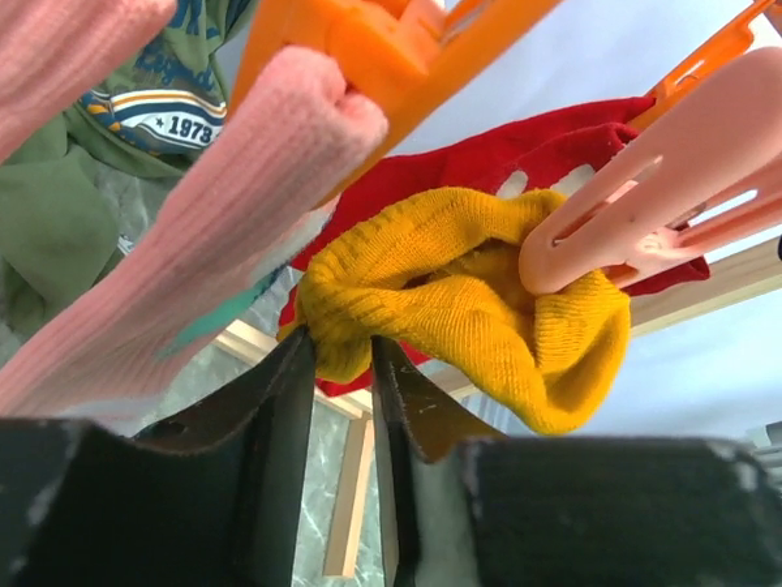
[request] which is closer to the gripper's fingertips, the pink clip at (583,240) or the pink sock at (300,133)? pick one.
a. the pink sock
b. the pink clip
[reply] b
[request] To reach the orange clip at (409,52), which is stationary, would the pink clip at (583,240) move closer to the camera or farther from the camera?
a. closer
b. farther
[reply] a
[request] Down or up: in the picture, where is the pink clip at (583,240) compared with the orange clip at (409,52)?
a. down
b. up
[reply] a
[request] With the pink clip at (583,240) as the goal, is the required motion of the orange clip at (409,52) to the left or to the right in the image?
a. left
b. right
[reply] b
